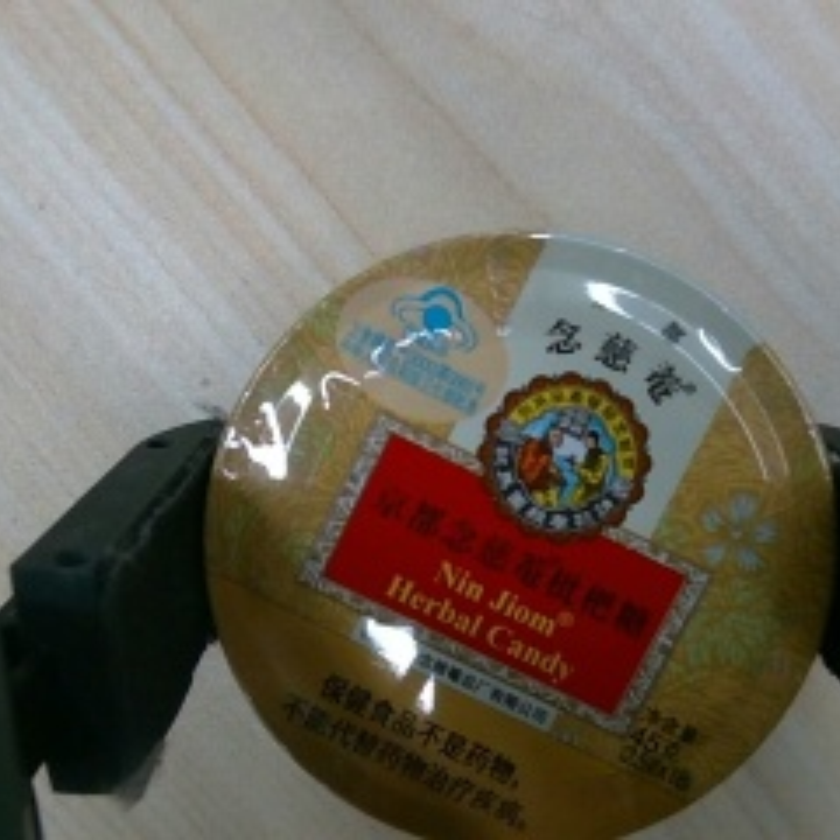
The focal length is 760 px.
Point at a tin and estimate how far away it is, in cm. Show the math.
Pixel: (519, 533)
Opposite edges: (208, 535), (831, 535)
Span in the image = 831 - 208 = 623 px
Real span ~ 6.0 cm
Distance from the camera = focal length * real span / span in the image = 760 * 6.0 / 623 = 7.3 cm
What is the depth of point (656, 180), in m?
0.10
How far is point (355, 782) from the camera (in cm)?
7.4
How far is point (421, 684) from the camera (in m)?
0.07
